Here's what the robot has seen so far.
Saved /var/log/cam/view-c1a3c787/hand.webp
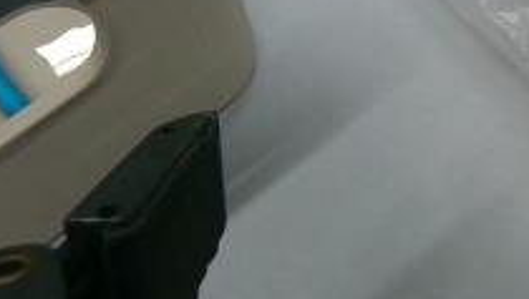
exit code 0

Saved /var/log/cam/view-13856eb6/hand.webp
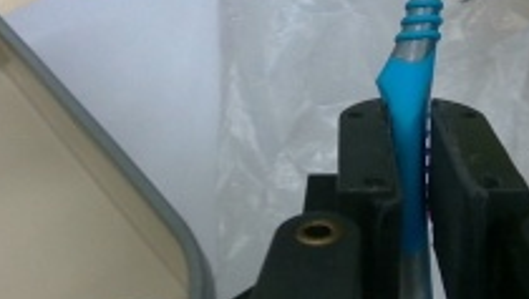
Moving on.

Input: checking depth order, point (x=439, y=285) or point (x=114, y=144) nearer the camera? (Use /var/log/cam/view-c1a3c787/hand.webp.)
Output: Point (x=439, y=285).
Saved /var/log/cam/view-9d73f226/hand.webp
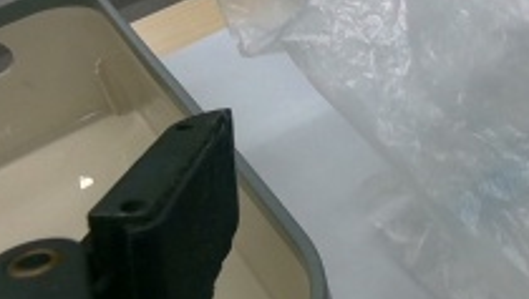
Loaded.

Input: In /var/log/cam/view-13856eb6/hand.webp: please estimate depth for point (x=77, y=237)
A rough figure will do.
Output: 11 inches.
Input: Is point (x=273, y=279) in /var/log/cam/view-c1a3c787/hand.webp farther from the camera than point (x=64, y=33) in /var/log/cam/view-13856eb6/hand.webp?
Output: No.
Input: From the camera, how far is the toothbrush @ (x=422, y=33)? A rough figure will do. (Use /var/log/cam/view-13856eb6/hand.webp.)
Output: 4 inches.
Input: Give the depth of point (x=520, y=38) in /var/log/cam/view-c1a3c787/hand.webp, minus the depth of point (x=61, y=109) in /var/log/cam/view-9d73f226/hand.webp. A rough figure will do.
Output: -7 inches.
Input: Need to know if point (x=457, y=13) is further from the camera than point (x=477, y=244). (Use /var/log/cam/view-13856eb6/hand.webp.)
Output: Yes.
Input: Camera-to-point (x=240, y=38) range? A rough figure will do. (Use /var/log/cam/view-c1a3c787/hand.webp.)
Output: 7 inches.
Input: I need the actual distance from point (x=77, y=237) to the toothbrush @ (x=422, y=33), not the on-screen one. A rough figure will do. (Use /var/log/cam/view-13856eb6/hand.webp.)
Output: 9 inches.
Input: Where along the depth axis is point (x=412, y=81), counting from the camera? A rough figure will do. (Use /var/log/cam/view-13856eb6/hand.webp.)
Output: 4 inches.
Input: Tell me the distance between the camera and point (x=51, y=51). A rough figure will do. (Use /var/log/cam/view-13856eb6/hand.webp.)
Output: 14 inches.
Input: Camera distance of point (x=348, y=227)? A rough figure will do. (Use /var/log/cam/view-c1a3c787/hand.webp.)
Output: 6 inches.
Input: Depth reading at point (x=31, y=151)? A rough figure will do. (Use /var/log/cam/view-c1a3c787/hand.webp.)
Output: 6 inches.
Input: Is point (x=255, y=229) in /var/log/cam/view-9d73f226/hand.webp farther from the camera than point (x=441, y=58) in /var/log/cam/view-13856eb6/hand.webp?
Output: No.
